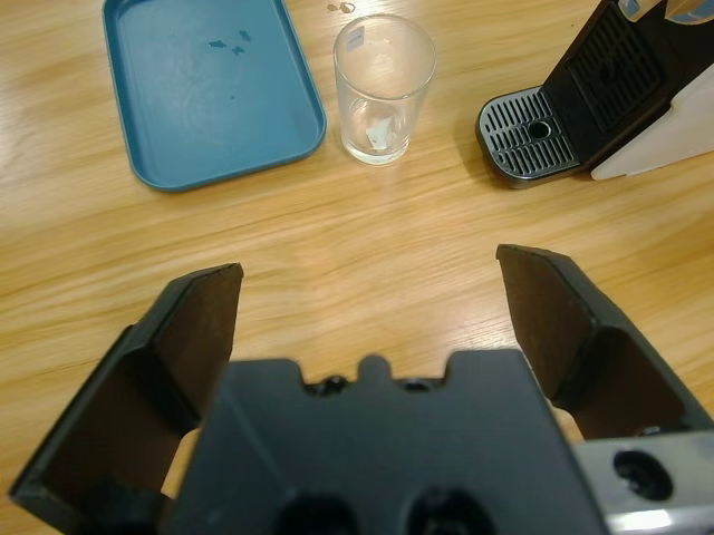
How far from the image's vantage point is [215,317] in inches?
3.96

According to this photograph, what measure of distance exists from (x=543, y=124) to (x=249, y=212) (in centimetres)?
27.0

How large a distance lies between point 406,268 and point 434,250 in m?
0.03

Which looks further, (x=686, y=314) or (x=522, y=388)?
(x=686, y=314)

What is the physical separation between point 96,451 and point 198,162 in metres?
0.29

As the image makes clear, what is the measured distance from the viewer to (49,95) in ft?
0.97

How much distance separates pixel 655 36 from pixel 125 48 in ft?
1.41

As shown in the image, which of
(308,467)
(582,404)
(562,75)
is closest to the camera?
(308,467)

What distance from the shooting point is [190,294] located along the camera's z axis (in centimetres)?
8.8

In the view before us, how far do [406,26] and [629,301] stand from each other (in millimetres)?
291

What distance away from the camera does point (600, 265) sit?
29.6 cm

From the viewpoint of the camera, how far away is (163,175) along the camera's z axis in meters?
0.28

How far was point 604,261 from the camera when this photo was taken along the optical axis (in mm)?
298

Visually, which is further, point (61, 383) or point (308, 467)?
point (61, 383)

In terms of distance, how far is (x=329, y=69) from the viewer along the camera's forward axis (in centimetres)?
32.0

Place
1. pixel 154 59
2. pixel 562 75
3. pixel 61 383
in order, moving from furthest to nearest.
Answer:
1. pixel 154 59
2. pixel 562 75
3. pixel 61 383

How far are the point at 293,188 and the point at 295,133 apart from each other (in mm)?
53

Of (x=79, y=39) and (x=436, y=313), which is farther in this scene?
(x=79, y=39)

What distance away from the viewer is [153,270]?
0.27 meters

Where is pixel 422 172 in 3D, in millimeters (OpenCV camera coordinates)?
(53, -107, 304)

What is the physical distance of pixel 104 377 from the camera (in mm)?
65

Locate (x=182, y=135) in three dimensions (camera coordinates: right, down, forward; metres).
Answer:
(-0.162, -0.137, 0.294)

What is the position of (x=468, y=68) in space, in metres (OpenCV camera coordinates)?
(0.103, -0.220, 0.330)
